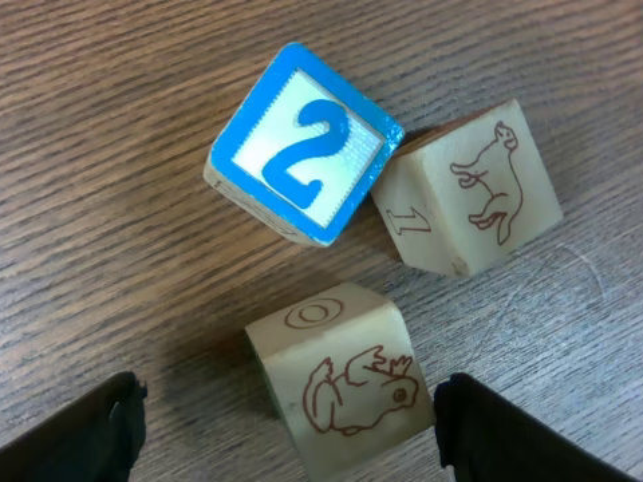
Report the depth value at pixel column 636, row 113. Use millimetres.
around 146mm
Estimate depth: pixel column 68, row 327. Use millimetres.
around 100mm
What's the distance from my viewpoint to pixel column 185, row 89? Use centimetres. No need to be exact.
around 10cm
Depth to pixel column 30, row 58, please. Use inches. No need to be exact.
around 4in
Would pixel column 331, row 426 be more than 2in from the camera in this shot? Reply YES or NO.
YES
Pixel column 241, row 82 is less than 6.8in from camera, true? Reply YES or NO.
YES
